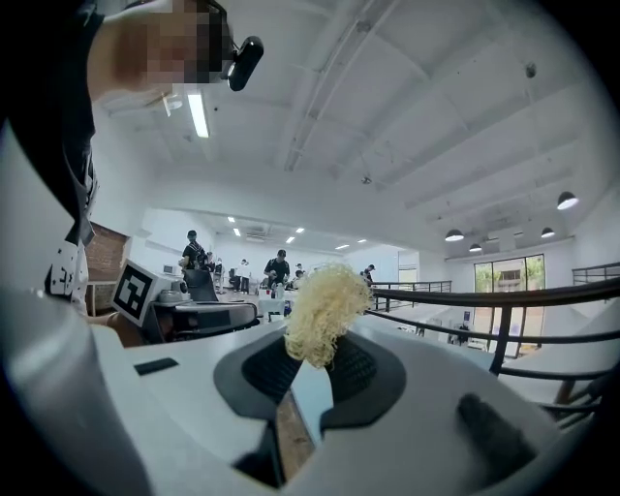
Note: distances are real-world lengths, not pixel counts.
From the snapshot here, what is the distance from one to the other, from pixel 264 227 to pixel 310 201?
2.532 m

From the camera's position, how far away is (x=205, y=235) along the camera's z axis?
192.57 inches

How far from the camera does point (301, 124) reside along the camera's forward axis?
198.2 cm

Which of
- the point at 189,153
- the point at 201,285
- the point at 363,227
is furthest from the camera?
the point at 363,227

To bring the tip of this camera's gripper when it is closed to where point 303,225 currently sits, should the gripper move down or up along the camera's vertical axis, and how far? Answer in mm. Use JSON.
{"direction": "up", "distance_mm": 613}

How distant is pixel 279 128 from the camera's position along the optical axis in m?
2.172

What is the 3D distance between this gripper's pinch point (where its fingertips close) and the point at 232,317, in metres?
0.119

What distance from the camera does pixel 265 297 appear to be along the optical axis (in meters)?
2.003

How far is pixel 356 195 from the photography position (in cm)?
389.0

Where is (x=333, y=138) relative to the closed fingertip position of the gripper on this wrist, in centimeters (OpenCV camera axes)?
(41.9, -224.3, 235.2)

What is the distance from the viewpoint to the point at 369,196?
405.7cm

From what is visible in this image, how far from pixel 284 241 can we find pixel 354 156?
4.057 metres

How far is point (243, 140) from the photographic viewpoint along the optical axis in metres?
2.367

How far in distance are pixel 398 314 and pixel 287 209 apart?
14.728ft

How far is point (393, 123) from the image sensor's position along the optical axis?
186.3 cm

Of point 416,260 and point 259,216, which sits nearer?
point 259,216

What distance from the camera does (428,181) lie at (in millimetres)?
3225

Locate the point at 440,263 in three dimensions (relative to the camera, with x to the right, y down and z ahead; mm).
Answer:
(5919, 622, 5537)

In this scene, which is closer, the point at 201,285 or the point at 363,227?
the point at 201,285

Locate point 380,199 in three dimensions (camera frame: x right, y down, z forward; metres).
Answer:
(2.103, -1.576, 4.204)

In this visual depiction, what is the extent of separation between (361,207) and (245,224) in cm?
401.3

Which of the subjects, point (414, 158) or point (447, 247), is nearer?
point (414, 158)

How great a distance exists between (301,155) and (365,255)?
4.923 metres

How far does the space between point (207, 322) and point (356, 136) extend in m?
3.343

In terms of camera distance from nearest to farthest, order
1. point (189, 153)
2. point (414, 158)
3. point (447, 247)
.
1. point (189, 153)
2. point (414, 158)
3. point (447, 247)

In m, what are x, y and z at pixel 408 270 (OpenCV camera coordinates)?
(3.864, 0.856, 5.297)

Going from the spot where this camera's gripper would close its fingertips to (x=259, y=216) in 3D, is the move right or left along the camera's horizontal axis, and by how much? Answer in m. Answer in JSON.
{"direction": "left", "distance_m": 1.133}
